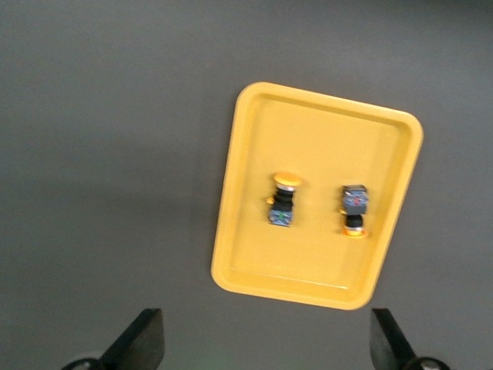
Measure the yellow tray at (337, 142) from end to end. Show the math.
Physical size ~ 33.3 cm
Edge pixels: (291, 301), (334, 97)
Size in pixels = sqrt((334 - 291)**2 + (301 - 97)**2) = 208 px
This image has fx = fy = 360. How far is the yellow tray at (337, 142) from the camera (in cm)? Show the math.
Depth = focal length * physical size / size in pixels = 360 * 33.3 / 208 = 57.6 cm
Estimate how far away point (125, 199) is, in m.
0.56
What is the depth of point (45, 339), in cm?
64.4
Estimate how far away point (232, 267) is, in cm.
59.7
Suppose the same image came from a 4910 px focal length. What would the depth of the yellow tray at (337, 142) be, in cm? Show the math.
Depth = focal length * physical size / size in pixels = 4910 * 33.3 / 208 = 786.1 cm
